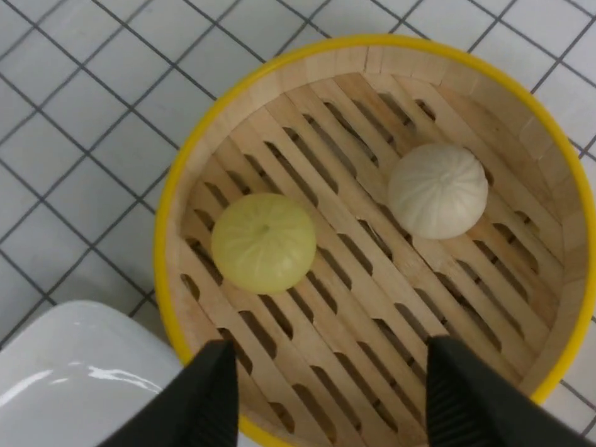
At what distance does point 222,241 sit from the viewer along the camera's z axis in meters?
0.30

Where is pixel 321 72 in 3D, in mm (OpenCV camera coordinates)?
(14, -88, 335)

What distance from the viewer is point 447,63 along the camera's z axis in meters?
0.31

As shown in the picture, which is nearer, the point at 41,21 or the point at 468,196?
the point at 468,196

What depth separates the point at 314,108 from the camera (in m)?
0.34

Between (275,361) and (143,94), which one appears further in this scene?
(143,94)

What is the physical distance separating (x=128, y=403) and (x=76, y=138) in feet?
0.58

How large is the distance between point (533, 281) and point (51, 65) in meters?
0.34

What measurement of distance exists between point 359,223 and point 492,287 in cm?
8.1

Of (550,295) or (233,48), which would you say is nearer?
(550,295)

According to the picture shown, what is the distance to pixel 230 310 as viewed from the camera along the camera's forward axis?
0.32 m

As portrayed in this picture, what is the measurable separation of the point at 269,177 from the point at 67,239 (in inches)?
5.51

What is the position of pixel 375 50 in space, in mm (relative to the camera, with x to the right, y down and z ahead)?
(43, -97, 320)

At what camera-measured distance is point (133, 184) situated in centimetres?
37.7

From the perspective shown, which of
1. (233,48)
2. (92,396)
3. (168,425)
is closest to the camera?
(168,425)

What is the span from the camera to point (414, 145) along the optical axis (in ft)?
1.10

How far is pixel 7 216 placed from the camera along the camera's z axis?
0.38 meters

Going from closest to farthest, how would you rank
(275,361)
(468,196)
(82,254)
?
(468,196) → (275,361) → (82,254)

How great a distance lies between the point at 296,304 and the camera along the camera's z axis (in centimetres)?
31.7

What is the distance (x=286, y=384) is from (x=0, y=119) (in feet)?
0.88

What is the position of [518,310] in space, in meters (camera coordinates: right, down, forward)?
(0.117, 0.046, 0.302)

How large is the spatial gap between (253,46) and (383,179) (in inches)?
5.56

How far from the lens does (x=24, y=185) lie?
1.258 feet
